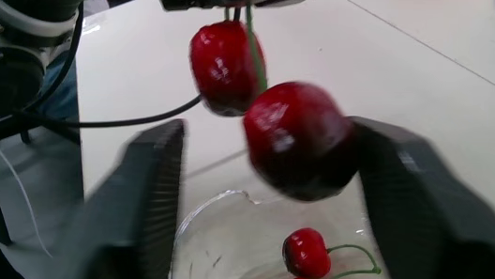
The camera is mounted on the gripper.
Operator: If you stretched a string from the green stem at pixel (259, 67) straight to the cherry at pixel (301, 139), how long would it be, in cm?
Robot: about 2.5 cm
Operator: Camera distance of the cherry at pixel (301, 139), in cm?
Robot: about 8.5 cm
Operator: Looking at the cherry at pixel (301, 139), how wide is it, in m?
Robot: about 0.027 m
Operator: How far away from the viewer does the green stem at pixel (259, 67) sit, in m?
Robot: about 0.101 m
